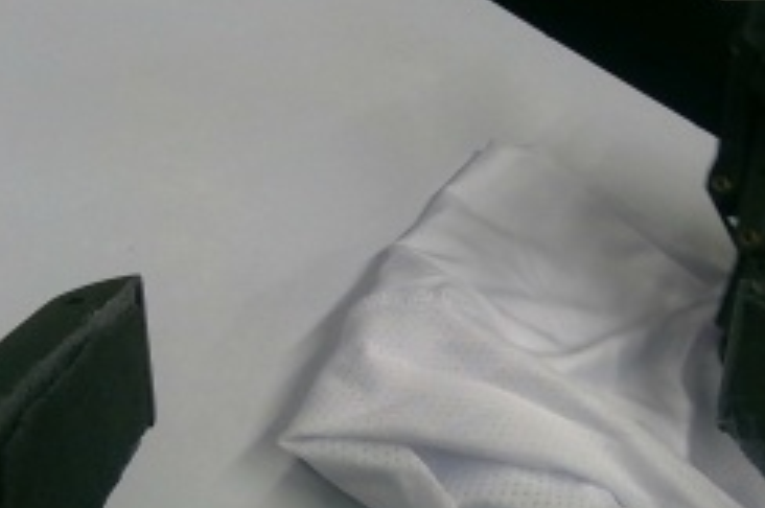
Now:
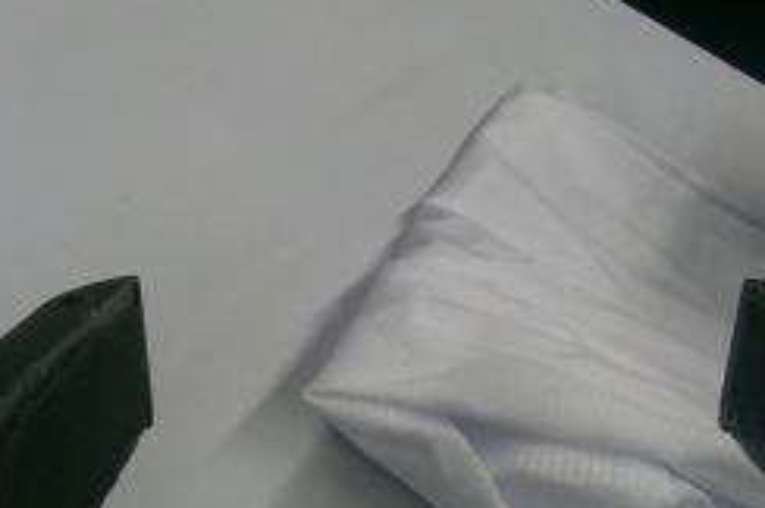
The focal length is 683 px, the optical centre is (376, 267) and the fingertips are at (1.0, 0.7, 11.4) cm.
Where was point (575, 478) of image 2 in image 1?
[535, 507]
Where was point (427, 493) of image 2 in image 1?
out of view
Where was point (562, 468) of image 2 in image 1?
[523, 499]
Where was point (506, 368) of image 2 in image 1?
[469, 398]
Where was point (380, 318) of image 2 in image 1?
[354, 354]
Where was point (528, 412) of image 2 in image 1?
[490, 441]
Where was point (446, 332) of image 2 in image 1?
[414, 364]
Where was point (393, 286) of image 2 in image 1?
[365, 323]
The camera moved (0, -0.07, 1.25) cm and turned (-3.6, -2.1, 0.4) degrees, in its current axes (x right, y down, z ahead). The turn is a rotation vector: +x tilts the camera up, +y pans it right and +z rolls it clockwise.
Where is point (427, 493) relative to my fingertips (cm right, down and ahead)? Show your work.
Same point in image 1: out of view, so can't triangulate
Estimated depth ~ 14.8 cm
Right of the camera = (x - centre x) * depth / focal length = (427 - 376) * 14.8 / 683 = 1.1 cm
Down from the camera = (y - centre y) * depth / focal length = (493 - 267) * 14.8 / 683 = 4.9 cm
Offset = (right, down, depth) - fingertips = (1.1, 4.9, 14.8) - (1.0, 0.7, 11.4) = (0.1, 4.2, 3.4) cm
Between the fingers? no
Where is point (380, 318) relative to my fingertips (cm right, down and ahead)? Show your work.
Same point in image 1: (354, 354)
Lens distortion: small
Without the rotation = (354, 354) rotated by (3.6, 2.1, -0.4) degrees = (380, 311)
Shift in y = 311 - 318 = -7 px, too small to triangulate
Estimated depth ~ 16.3 cm
Right of the camera = (x - centre x) * depth / focal length = (380 - 376) * 16.3 / 683 = 0.1 cm
Down from the camera = (y - centre y) * depth / focal length = (318 - 267) * 16.3 / 683 = 1.2 cm
Offset = (right, down, depth) - fingertips = (0.1, 1.2, 16.3) - (1.0, 0.7, 11.4) = (-0.9, 0.5, 4.9) cm
Between the fingers? no
